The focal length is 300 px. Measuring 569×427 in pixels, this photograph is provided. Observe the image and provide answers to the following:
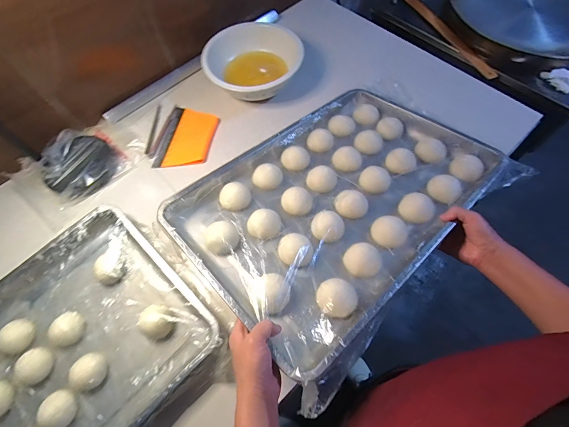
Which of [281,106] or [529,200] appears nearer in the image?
[281,106]

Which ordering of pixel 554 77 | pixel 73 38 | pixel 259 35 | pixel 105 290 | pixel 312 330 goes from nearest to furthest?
pixel 312 330, pixel 105 290, pixel 73 38, pixel 259 35, pixel 554 77

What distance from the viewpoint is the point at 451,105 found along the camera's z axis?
0.956 m

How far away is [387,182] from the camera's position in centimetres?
61.2

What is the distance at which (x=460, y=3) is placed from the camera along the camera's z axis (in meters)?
1.003

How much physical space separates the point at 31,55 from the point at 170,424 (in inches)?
30.92

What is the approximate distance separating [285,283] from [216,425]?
31.2 cm

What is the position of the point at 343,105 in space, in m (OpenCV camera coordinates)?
(0.153, -0.281, 0.787)

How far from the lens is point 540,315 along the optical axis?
445 millimetres

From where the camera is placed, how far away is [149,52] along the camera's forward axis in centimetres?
79.2

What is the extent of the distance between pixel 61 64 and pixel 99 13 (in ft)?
0.464

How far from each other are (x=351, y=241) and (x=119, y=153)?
0.610 metres

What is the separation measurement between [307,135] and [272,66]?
0.285 metres

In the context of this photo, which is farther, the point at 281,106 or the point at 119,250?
the point at 281,106

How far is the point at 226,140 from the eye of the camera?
776mm

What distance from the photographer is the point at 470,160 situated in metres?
0.638

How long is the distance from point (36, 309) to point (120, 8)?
66.6 cm

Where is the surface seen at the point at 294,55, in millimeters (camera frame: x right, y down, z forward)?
(26, -437, 835)

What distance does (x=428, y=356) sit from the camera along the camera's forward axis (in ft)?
4.284

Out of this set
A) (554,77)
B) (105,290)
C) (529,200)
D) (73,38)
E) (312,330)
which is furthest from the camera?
(529,200)

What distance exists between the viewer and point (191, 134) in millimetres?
772

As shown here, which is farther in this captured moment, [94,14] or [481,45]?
[481,45]

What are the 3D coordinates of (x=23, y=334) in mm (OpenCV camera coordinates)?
(-495, 228, 573)
